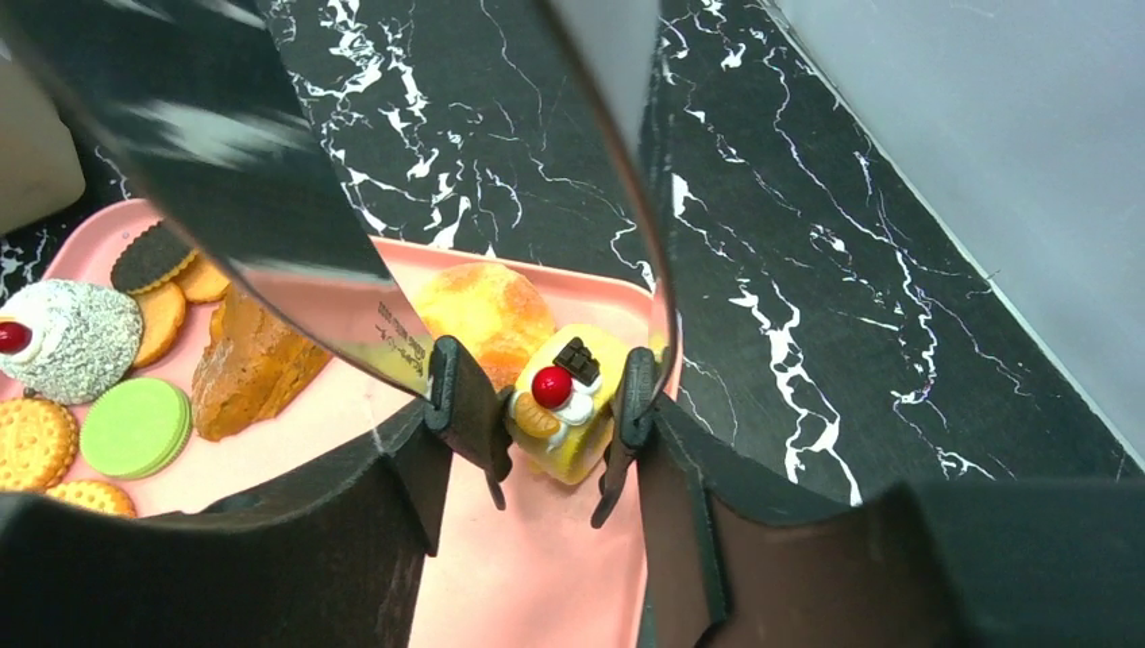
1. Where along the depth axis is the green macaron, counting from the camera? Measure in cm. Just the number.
25.2
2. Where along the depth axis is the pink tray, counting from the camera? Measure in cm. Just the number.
23.0
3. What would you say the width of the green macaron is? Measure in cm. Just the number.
4.6
